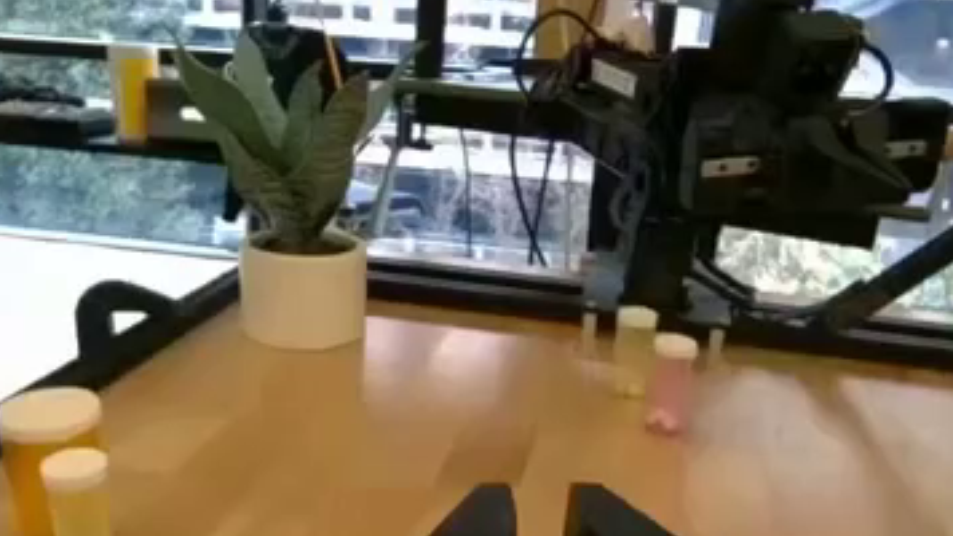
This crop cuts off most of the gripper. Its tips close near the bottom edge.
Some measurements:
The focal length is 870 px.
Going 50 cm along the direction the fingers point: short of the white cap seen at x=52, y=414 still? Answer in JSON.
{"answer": false}
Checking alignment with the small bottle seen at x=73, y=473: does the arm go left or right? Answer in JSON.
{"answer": "left"}
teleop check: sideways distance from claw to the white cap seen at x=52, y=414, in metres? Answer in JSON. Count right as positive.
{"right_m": -0.200}
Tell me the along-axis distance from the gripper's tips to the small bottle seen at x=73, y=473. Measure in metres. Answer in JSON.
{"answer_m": 0.233}
